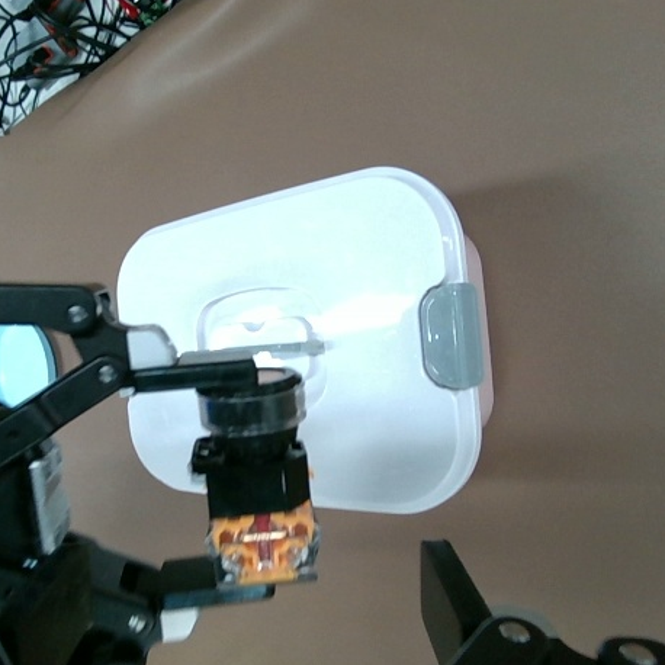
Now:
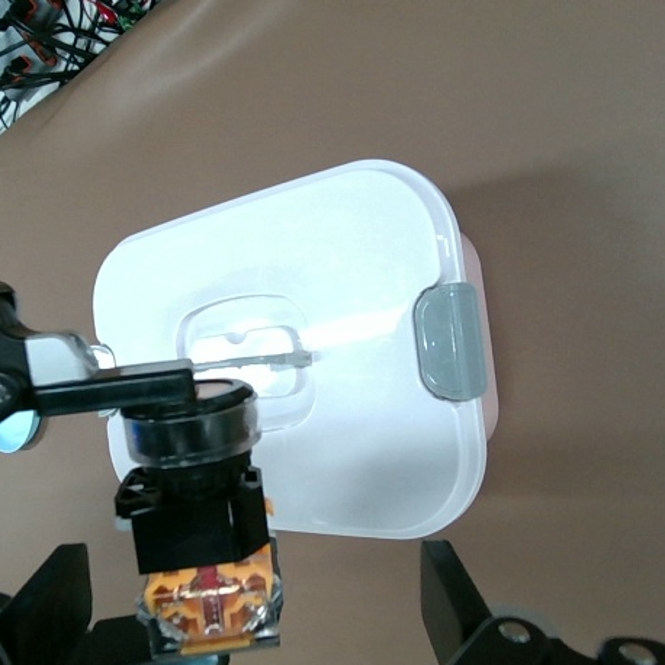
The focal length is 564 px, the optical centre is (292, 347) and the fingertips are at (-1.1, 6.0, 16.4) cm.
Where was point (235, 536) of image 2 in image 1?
[285, 492]
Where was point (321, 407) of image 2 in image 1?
[332, 391]
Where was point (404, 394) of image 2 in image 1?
[408, 382]
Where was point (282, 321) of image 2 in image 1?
[297, 312]
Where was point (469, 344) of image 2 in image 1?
[469, 339]
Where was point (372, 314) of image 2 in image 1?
[381, 308]
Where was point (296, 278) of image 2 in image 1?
[312, 273]
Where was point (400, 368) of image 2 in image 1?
[405, 358]
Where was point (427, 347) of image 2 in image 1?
[431, 340]
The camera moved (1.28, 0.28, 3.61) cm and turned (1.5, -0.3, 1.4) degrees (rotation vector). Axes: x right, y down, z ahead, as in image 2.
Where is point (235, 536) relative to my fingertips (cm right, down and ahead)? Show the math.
Same point in image 1: (285, 492)
Lens distortion: small
Corrected for the turn = (285, 492) rotated by (-1.5, 0.3, -1.4) degrees = (292, 508)
Disparity in x = 292 − 235 = 57 px
Pixels from centre = 292 − 292 = 0 px
Depth = (focal length × move right − pixels from centre × move ahead) ÷ disparity = (564 × 1.28 − 0 × 3.61) ÷ 57 = (721.92 − 0) ÷ 57 = 721.92 ÷ 57 = 12.7 cm
Right of the camera = (x − centre x) × depth ÷ focal length = (235 − 292) × 12.7 ÷ 564 = -1.3 cm
Down from the camera = (y − centre y) × depth ÷ focal length = (536 − 347) × 12.7 ÷ 564 = 4.3 cm
Offset = (right, down, depth) − fingertips = (-1.3, 4.3, 12.7) − (-1.1, 6.0, 16.4) = (-0.2, -1.7, -3.7) cm
Between the fingers? no
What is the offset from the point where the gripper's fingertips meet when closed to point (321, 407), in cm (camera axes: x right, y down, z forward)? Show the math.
Same point in image 1: (332, 391)
Lens distortion: small
Corrected for the turn = (332, 391) rotated by (-1.5, 0.3, -1.4) degrees = (336, 405)
Disparity in x = 336 − 321 = 15 px
Pixels from centre = 336 − 292 = 44 px
Depth = (focal length × move right − pixels from centre × move ahead) ÷ disparity = (564 × 1.28 − 44 × 3.61) ÷ 15 = (721.92 − 158.84) ÷ 15 = 563.08 ÷ 15 = 37.5 cm
Right of the camera = (x − centre x) × depth ÷ focal length = (321 − 292) × 37.5 ÷ 564 = 1.9 cm
Down from the camera = (y − centre y) × depth ÷ focal length = (407 − 347) × 37.5 ÷ 564 = 4.0 cm
Offset = (right, down, depth) − fingertips = (1.9, 4.0, 37.5) − (-1.1, 6.0, 16.4) = (3.0, -2.0, 21.1) cm
Between the fingers? no
